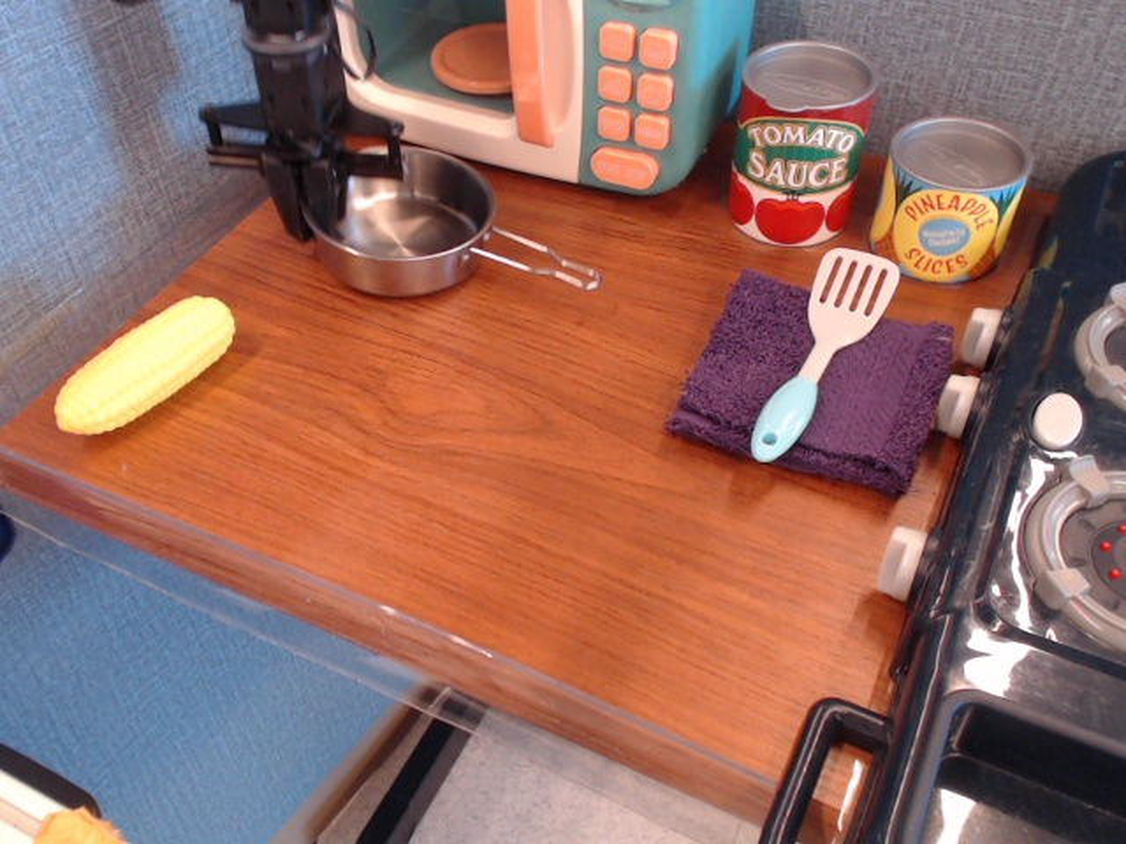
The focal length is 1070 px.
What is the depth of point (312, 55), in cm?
49.4
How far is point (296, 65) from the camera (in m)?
0.496
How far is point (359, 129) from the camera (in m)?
0.520
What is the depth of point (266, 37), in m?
0.488
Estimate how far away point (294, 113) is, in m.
0.513
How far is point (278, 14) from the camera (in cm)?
48.0
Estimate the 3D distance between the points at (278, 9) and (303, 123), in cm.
5.6
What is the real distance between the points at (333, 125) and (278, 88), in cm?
3.1
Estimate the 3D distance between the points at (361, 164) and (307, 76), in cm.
5.2
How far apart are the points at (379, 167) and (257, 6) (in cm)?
9.4
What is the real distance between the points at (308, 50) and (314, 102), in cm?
2.8
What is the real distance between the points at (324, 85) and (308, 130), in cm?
2.3
